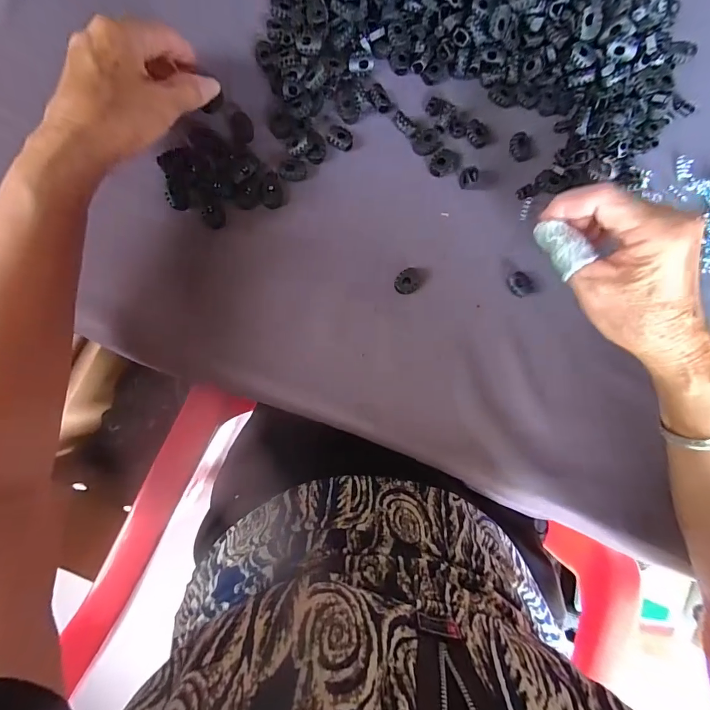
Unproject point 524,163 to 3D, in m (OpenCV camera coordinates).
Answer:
(0.148, -0.166, 0.332)

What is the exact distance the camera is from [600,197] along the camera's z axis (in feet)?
0.760

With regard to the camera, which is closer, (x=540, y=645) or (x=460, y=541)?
(x=540, y=645)

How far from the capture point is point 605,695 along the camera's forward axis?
218 mm

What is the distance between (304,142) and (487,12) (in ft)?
0.607

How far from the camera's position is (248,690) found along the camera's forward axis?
0.172 metres

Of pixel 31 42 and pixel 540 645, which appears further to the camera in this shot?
pixel 31 42

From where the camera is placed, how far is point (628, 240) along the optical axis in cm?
22.8

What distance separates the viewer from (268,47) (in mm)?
323

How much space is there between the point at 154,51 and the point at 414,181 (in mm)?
208

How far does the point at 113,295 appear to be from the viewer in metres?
0.304

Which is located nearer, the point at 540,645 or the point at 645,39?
the point at 540,645

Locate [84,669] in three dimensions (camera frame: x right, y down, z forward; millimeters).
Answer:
(-197, 229, 278)

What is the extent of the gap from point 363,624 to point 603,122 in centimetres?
41.2

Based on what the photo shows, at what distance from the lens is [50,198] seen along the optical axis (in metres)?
0.218

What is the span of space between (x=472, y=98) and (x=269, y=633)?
0.419 m

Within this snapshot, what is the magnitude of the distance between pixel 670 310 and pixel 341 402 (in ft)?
0.751

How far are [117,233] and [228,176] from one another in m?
0.099

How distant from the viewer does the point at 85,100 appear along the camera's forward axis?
0.226m

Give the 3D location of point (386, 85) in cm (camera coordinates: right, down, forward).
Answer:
(2.7, -23.5, 33.3)

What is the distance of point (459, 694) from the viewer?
18.4 cm
